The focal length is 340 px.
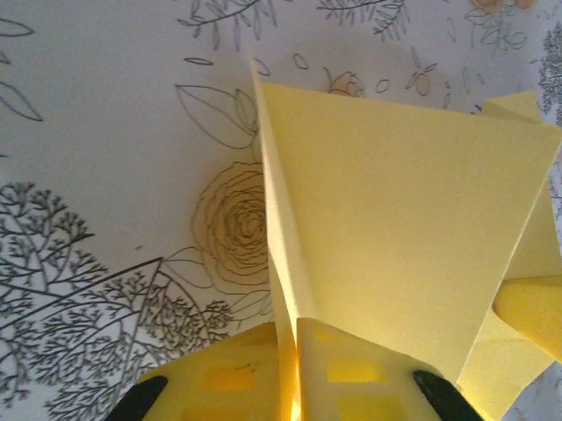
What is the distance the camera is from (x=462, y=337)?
0.131m

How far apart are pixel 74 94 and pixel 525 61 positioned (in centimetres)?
23.1

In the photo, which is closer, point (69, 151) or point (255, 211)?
point (69, 151)

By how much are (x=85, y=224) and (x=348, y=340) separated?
0.219 ft

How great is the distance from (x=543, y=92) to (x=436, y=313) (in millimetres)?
177

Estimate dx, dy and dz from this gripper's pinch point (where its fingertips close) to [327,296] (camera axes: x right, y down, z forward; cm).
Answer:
(1.4, -0.4, 2.6)

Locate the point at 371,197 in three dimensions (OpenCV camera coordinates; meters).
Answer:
(0.030, -0.005, 0.118)

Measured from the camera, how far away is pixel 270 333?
8.1 centimetres

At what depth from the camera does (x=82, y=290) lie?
0.081 meters

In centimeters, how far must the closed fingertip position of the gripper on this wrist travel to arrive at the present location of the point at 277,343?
1.8

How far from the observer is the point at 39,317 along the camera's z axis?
7.7cm

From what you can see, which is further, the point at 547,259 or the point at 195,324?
the point at 547,259

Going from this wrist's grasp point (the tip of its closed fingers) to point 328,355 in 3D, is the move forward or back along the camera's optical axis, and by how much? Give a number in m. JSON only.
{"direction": "back", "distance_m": 0.023}

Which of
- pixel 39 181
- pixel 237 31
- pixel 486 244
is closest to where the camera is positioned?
pixel 39 181

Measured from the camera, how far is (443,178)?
123mm

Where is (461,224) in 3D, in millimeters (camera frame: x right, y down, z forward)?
(66, 5, 126)

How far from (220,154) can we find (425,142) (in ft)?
0.238

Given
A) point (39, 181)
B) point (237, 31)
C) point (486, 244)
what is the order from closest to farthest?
point (39, 181) < point (237, 31) < point (486, 244)

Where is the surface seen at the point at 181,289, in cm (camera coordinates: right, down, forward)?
(-2.9, 2.2, 9.5)

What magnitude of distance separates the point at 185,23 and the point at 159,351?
88 millimetres

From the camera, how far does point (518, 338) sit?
14.5 centimetres

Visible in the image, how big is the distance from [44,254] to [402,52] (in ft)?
0.459

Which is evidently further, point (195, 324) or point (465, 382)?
point (465, 382)

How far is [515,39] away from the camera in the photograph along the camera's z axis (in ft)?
0.616

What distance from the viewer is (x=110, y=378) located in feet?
0.283

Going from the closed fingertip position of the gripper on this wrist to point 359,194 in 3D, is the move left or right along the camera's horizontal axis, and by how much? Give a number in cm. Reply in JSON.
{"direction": "right", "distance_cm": 2.4}

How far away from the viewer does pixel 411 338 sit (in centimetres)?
12.8
